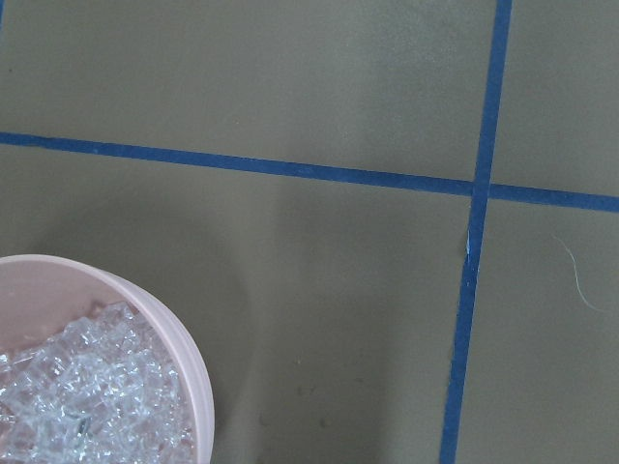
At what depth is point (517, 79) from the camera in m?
0.305

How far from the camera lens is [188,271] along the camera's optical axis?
1.090 ft

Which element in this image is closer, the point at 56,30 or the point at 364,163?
the point at 364,163

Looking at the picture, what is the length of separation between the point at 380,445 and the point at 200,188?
0.222 meters

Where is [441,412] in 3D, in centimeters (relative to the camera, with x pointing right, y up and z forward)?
(8.7, -12.0, 29.6)

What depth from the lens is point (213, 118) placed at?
339 mm

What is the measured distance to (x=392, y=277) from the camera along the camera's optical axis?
12.12 inches

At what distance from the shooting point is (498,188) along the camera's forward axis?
302 mm

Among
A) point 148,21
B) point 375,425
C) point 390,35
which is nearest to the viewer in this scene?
point 375,425

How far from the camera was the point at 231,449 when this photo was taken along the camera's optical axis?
31.6 cm

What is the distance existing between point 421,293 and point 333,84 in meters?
0.162

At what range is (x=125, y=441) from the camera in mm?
274

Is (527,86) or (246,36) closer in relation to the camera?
(527,86)

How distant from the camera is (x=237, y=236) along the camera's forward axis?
32.8 cm

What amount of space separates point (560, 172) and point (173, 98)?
0.283 metres

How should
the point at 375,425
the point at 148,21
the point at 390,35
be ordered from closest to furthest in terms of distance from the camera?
1. the point at 375,425
2. the point at 390,35
3. the point at 148,21

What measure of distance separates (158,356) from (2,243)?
18.2 cm

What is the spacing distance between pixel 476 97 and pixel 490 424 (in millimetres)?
219

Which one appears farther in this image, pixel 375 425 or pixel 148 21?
pixel 148 21

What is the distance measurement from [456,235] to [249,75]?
0.192 m

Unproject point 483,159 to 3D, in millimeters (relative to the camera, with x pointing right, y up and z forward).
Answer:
(117, 48, 304)

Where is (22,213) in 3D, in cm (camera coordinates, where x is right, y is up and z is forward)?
(-23.2, 1.4, 35.9)

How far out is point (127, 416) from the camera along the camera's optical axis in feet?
0.897
